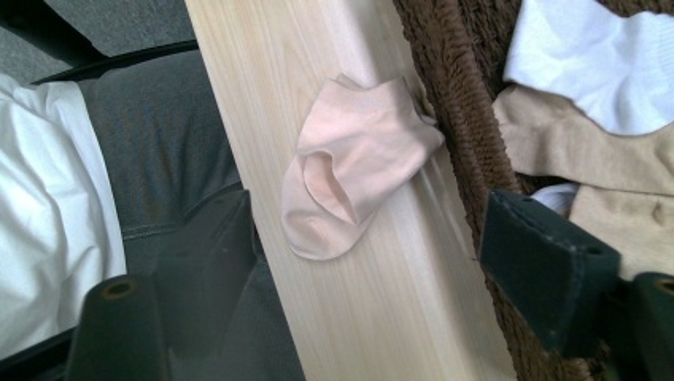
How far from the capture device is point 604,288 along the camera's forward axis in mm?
66

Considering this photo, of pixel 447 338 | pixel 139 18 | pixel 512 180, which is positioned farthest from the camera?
pixel 139 18

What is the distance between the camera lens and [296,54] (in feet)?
0.933

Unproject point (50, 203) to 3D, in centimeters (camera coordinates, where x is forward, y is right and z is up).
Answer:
(32.4, -27.0, -1.3)

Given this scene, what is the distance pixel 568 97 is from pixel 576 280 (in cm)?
22.6

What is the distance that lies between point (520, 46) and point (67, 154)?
1.376 feet

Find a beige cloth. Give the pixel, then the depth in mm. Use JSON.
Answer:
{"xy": [604, 150], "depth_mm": 239}

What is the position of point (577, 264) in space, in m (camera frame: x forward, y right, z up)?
(0.065, 0.046, -0.014)

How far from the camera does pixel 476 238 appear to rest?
0.260 metres

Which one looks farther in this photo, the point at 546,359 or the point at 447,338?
the point at 447,338

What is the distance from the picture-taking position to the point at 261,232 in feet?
0.940

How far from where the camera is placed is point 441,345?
27.5 cm

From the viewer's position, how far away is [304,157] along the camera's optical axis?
27.7 centimetres

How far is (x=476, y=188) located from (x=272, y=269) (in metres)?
0.170

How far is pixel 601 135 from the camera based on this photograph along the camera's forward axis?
24.0 cm

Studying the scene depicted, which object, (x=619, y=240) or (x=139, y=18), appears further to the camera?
(x=139, y=18)

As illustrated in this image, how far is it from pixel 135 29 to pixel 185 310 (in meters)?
1.201

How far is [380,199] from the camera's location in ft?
0.771
